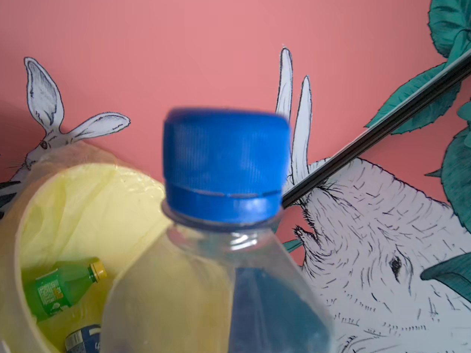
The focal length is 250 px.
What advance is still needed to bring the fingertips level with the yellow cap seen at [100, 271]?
27.7 centimetres

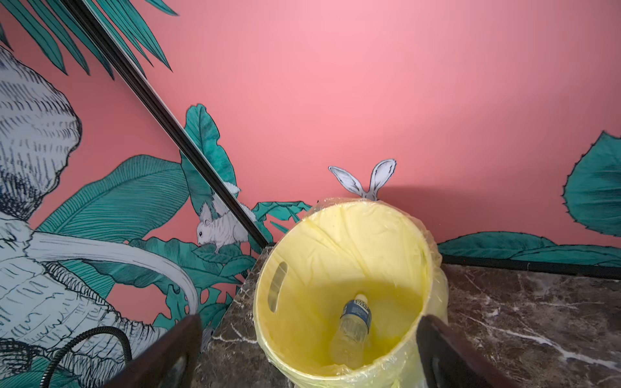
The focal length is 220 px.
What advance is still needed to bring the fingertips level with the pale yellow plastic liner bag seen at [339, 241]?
28.6 centimetres

